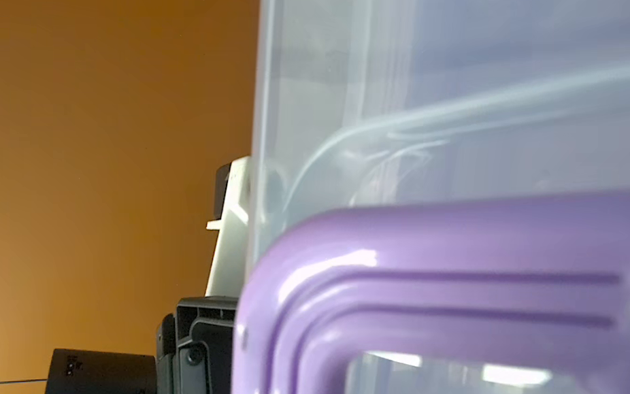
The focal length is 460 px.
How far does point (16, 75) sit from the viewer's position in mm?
618

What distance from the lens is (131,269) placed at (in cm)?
67.3

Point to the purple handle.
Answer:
[453,281]

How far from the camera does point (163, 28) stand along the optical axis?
67.9 centimetres

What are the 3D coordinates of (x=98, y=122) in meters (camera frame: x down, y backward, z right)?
(-0.102, -0.653, -0.321)

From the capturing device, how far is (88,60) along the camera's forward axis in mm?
647

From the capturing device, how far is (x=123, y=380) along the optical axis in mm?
245

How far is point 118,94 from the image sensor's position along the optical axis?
661mm

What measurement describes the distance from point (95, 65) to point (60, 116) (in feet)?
0.281

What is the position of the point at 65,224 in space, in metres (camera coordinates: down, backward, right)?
(0.039, -0.641, -0.367)

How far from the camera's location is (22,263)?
62.3 centimetres

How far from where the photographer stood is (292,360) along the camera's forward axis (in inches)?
2.71
